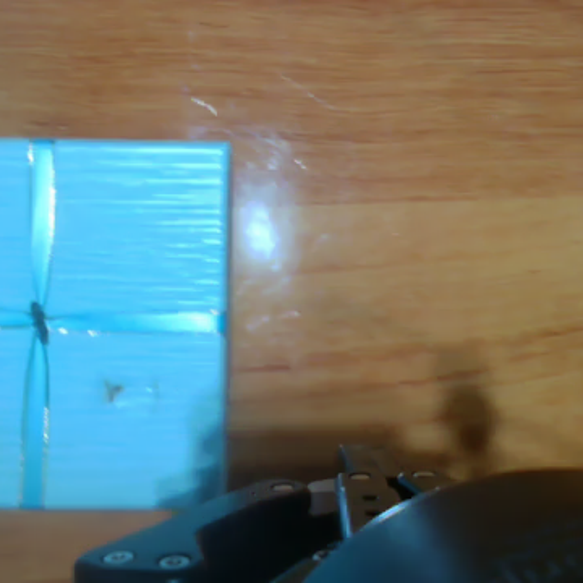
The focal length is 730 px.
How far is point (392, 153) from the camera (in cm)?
37.4
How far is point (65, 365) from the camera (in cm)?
29.2
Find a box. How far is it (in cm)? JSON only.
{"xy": [38, 310], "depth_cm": 29.2}
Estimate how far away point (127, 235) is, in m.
0.293
